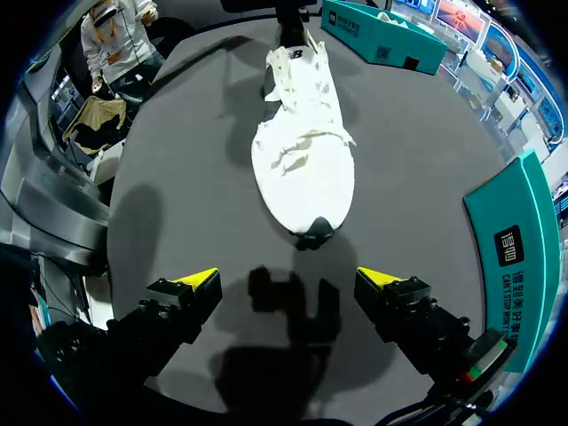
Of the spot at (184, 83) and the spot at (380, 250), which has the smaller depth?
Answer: The spot at (380, 250)
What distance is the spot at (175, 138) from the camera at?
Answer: 10.8 inches
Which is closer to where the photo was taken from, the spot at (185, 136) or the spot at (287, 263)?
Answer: The spot at (287, 263)
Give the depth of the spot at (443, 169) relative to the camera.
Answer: 9.4 inches
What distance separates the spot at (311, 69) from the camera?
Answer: 6.7 inches
